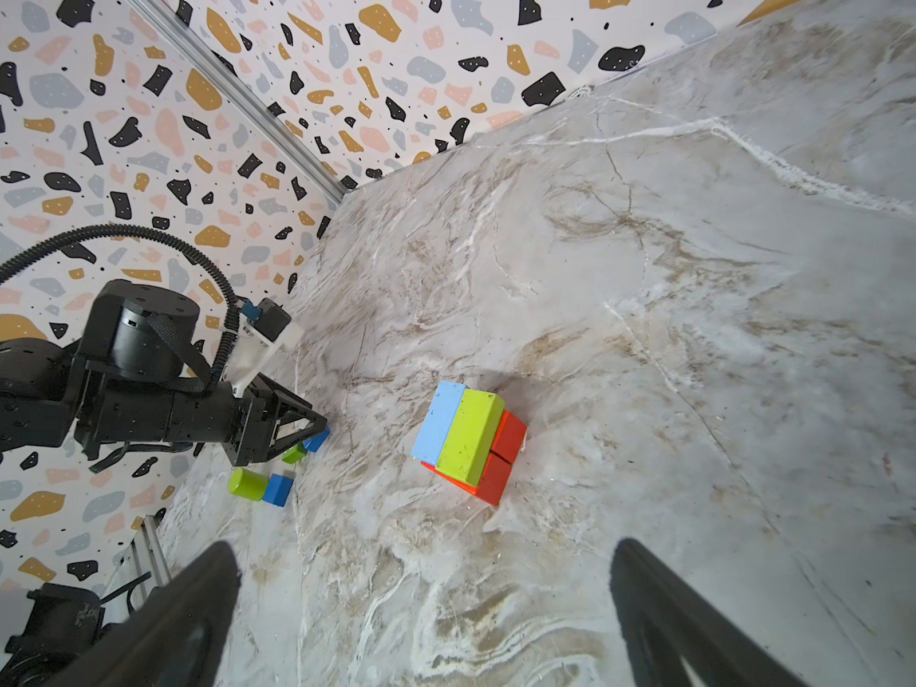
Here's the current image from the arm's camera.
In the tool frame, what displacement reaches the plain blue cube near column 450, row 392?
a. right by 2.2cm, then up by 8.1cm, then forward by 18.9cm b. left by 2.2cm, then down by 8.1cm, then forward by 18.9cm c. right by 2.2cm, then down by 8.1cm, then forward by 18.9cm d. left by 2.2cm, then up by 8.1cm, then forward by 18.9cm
c.
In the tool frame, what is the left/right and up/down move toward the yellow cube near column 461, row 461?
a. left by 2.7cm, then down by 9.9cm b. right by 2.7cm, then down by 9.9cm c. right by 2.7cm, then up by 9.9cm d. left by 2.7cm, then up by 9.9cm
b.
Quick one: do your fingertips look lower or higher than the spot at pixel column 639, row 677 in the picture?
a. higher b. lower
a.
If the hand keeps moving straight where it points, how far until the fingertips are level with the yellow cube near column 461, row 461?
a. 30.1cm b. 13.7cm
b.
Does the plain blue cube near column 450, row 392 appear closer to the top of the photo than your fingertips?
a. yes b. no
a.
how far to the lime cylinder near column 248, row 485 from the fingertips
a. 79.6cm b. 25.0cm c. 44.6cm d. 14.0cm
c.
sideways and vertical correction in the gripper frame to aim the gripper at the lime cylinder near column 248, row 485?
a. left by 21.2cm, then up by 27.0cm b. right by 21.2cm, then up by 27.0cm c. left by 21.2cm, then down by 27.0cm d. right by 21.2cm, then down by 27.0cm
c.
